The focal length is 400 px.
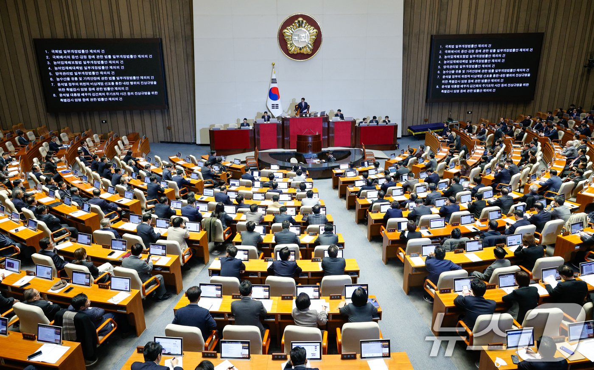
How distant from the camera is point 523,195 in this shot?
369 inches

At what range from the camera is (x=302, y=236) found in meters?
7.91

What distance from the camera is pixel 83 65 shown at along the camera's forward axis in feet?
57.5

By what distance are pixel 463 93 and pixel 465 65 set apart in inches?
51.1

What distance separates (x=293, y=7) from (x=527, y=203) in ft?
44.6

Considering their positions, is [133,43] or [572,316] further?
[133,43]

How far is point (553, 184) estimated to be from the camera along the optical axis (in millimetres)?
9828

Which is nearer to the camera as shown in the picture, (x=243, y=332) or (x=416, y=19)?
(x=243, y=332)

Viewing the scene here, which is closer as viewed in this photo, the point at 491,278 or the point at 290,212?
the point at 491,278

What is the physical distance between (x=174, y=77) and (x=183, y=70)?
0.54 metres

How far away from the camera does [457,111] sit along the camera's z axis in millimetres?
20688

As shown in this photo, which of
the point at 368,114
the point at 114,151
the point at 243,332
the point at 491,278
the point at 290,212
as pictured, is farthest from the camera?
the point at 368,114

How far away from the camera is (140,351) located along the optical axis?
460cm

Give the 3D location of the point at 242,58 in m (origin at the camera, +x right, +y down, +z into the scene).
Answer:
(-2.51, -5.88, 18.53)

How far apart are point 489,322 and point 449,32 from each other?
1782 centimetres

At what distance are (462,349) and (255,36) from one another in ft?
53.0

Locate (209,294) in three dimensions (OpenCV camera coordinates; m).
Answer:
(-1.28, 1.60, 5.81)

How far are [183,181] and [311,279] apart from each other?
21.8 feet

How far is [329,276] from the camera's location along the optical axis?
19.8ft

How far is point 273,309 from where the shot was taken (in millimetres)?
5445

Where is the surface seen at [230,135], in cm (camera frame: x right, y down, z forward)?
(-294, -219, 1755)

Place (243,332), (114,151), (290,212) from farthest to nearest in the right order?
(114,151), (290,212), (243,332)

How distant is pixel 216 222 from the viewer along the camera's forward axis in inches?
340
